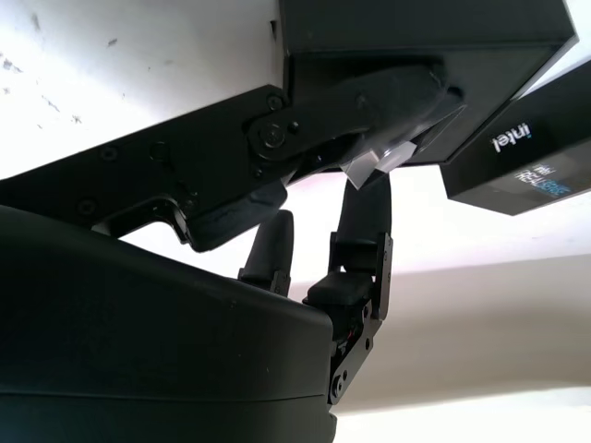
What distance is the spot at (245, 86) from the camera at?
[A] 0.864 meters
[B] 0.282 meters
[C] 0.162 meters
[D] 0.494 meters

C

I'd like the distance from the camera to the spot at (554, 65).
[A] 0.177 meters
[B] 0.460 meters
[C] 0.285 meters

A

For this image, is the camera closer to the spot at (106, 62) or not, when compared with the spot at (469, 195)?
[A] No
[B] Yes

B

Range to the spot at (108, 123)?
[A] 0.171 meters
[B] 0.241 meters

A

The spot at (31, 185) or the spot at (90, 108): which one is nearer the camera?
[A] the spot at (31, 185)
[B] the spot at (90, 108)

A

